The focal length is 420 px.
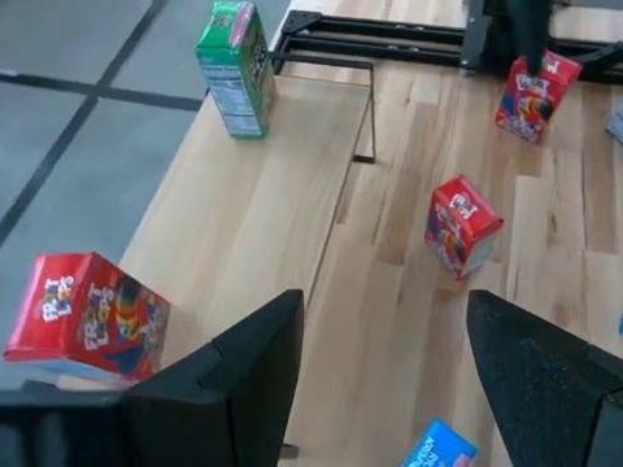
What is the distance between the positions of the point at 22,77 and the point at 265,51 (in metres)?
2.358

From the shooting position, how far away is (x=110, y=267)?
32.2 cm

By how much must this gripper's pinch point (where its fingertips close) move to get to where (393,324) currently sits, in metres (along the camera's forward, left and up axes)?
(0.401, -0.081, -0.092)

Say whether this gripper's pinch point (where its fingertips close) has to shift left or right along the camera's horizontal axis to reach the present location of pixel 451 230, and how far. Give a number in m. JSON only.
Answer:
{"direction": "right", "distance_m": 0.136}

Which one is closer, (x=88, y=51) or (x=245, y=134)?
(x=245, y=134)

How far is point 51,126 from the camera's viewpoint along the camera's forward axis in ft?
6.748

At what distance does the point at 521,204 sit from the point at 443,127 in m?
0.171

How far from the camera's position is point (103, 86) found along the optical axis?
84.06 inches

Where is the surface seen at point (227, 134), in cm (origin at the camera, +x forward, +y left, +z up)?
(49.4, 9.4, 11.4)

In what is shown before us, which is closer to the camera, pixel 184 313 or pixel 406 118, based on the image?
pixel 184 313

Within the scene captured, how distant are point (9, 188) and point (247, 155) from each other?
6.157 ft

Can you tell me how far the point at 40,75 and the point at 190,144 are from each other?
7.325 feet

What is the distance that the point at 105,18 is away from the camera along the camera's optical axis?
239.3 cm

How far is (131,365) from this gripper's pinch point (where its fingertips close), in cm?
29.1

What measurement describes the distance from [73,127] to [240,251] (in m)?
1.968

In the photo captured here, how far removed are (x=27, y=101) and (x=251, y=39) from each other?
87.68 inches

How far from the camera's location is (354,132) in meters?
0.469

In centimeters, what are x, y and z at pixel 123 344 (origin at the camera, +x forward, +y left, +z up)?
(33.0, 14.0, -8.4)

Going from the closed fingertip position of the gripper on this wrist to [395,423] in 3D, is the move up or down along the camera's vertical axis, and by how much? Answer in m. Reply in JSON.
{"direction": "down", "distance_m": 0.192}

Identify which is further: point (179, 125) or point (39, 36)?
point (39, 36)

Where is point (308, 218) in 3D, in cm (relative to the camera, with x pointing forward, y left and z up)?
(42.7, 0.2, 1.5)

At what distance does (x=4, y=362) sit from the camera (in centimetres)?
153.0

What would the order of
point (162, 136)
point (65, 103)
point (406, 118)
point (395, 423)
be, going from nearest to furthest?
1. point (395, 423)
2. point (406, 118)
3. point (162, 136)
4. point (65, 103)

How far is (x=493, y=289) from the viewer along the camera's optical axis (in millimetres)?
507

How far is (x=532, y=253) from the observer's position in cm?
52.1

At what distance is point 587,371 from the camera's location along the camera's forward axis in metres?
0.061

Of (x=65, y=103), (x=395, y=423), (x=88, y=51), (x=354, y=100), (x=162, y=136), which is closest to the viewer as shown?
(x=395, y=423)
